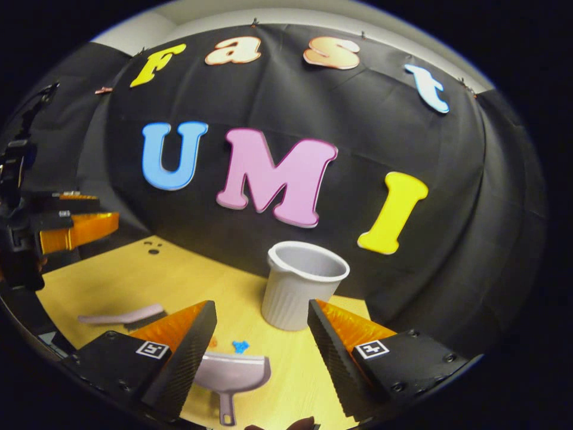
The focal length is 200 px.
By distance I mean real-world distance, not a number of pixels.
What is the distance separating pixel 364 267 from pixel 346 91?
67.6 centimetres

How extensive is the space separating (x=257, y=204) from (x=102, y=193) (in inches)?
34.78

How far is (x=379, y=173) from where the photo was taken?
1.740ft

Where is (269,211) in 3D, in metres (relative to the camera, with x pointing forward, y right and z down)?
(0.632, -0.056, -0.012)

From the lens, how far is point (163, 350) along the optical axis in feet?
0.173

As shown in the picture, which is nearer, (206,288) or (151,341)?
(151,341)

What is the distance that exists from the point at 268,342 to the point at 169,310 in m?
0.295

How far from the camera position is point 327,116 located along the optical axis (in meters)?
0.508

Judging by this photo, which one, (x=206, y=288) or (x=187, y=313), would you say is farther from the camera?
(x=206, y=288)

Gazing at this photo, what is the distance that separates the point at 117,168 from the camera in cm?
68.1

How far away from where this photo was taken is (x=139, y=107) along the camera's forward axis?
1.845 ft

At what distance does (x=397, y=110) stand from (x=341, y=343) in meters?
0.685

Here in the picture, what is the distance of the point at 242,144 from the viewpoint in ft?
1.883

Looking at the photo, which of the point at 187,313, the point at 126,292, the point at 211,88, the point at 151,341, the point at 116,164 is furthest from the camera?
the point at 116,164

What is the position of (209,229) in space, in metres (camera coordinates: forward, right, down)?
(0.702, -0.301, 0.062)

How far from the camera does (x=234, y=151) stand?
0.585 metres

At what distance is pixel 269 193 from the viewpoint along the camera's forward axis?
61.0 cm

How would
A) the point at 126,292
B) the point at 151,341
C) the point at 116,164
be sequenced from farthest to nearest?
the point at 116,164 > the point at 126,292 > the point at 151,341

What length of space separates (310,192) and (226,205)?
295mm

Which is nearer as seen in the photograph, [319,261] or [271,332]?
[271,332]

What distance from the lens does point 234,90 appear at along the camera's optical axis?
52.0 cm

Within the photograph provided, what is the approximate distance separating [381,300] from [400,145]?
65.4 centimetres

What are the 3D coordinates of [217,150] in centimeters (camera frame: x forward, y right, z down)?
(60.1, -23.4, -25.7)
